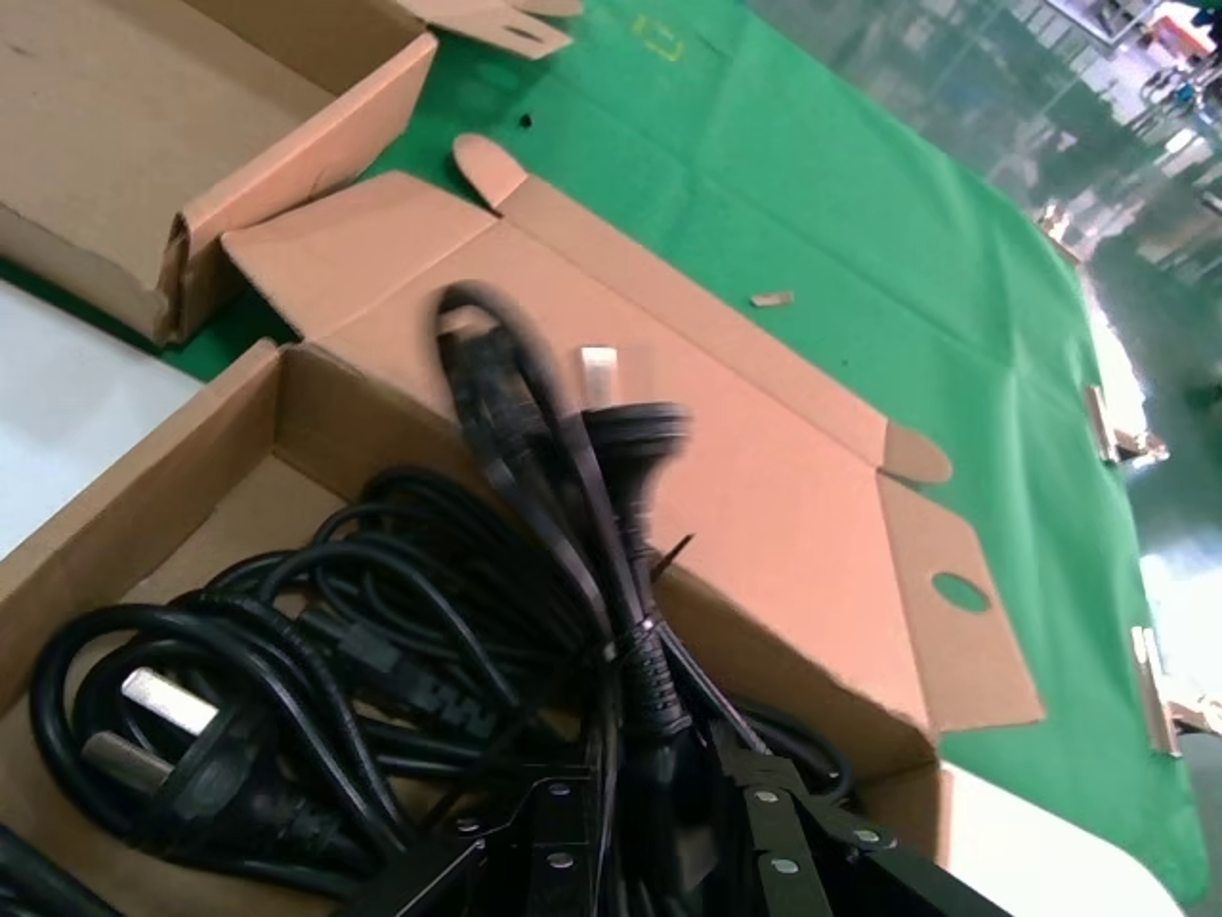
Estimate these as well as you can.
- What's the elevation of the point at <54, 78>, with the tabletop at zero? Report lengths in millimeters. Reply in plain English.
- It's 0 mm up.
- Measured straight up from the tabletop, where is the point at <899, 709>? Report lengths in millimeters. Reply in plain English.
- It's 62 mm up.
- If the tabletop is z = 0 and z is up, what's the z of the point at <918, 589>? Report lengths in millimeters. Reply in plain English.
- Its height is 41 mm.
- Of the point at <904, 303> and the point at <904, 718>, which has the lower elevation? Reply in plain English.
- It's the point at <904, 303>.
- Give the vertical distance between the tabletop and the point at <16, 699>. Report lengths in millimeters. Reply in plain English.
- It's 17 mm up.
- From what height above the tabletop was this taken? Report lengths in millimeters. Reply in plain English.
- It's 243 mm up.
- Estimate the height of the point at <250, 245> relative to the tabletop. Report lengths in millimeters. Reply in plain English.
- Its height is 49 mm.
